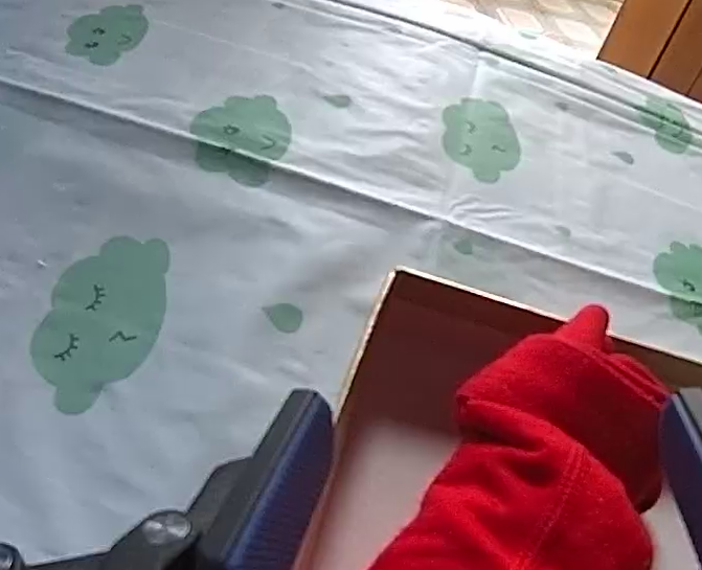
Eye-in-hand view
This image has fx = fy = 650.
Q: Looking at this photo, what's the depth of the spot at pixel 358,562 in centimeters?
A: 16.1cm.
Q: I want the one farther from the camera, the spot at pixel 26,248 or the spot at pixel 349,492.
A: The spot at pixel 26,248.
Q: Find the depth of the spot at pixel 13,527. (in centimeters)
A: 14.7cm.
Q: For this image, determine the depth of the spot at pixel 566,29. (in centimeters)
A: 199.2cm.
Q: What's the distance from my viewpoint to the spot at pixel 388,212 in centimeters?
A: 25.0cm.
Q: Can you tell how far the spot at pixel 232,256 is from the camera in centimeters?
A: 22.1cm.
